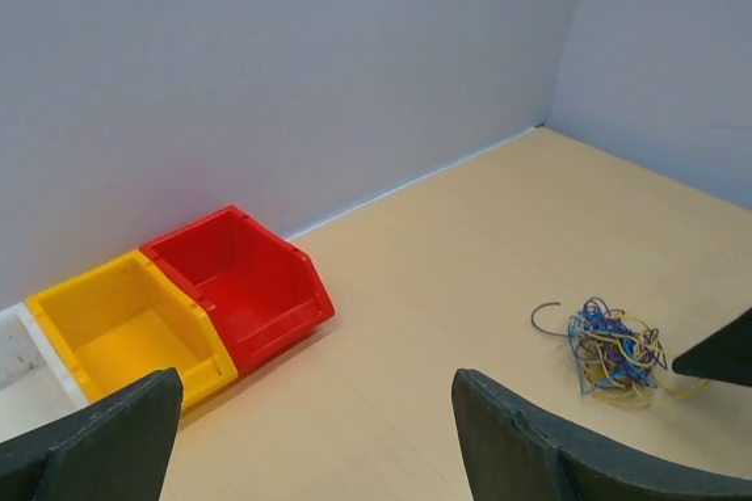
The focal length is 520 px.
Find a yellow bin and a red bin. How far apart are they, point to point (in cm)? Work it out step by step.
Yellow bin: pixel (117, 321), depth: about 56.6 cm
Red bin: pixel (257, 285), depth: about 60.8 cm
Gap across the image: about 15.6 cm
Depth gap = 60.8 - 56.6 = 4.2 cm
Total distance = sqrt(gap across the image^2 + depth gap^2) = sqrt(15.6^2 + 4.2^2) = 16.2 cm
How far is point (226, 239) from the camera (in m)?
0.608
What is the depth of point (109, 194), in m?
0.511
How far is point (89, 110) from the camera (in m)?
0.456
